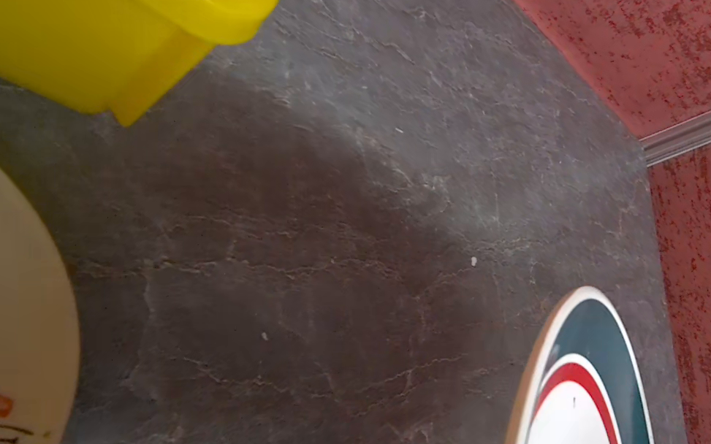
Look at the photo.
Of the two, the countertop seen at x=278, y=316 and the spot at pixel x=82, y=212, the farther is the countertop seen at x=278, y=316.
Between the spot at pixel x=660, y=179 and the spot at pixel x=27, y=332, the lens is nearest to the spot at pixel x=27, y=332.
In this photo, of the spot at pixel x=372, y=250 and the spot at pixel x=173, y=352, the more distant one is the spot at pixel x=372, y=250.
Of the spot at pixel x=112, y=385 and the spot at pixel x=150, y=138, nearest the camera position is the spot at pixel x=112, y=385.
